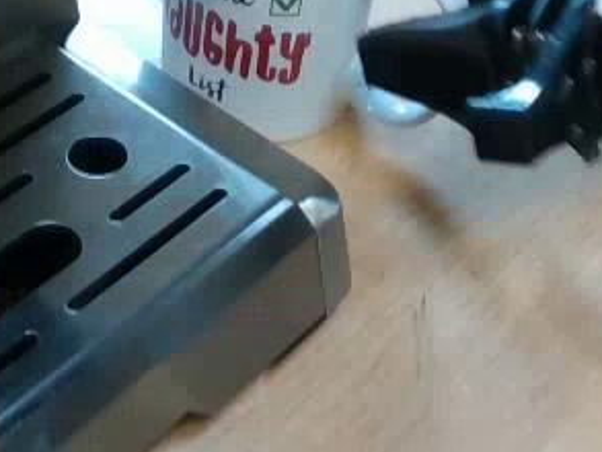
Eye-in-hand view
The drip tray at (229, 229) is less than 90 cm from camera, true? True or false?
true
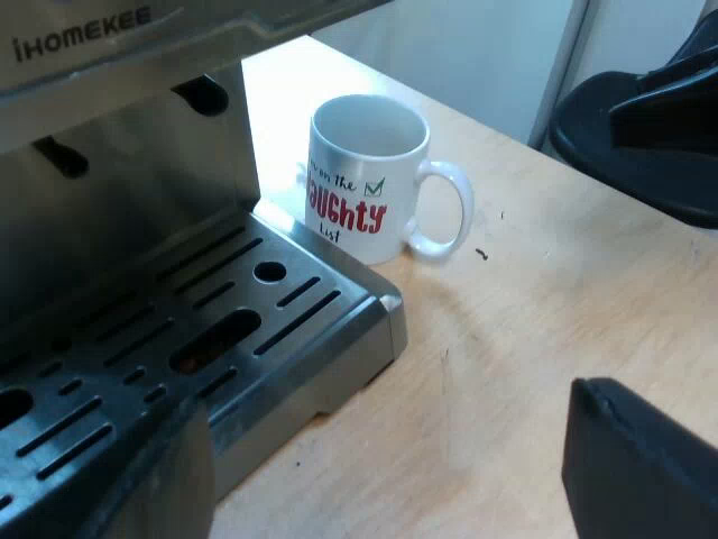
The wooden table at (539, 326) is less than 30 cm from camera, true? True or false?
false
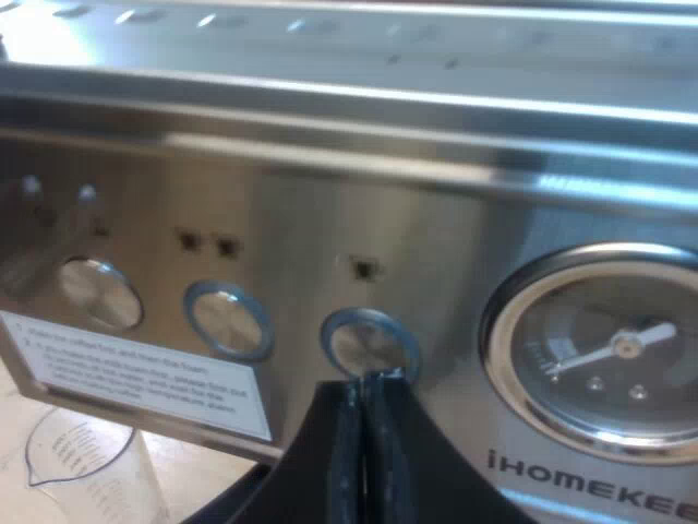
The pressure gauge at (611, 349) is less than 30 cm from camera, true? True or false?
true
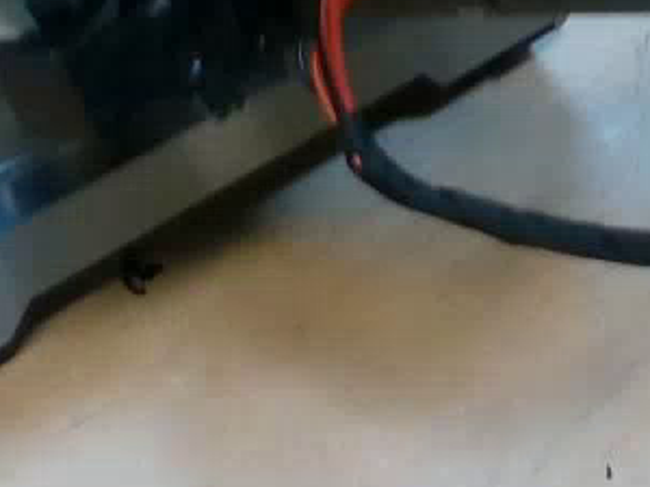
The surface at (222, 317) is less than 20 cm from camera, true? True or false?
false
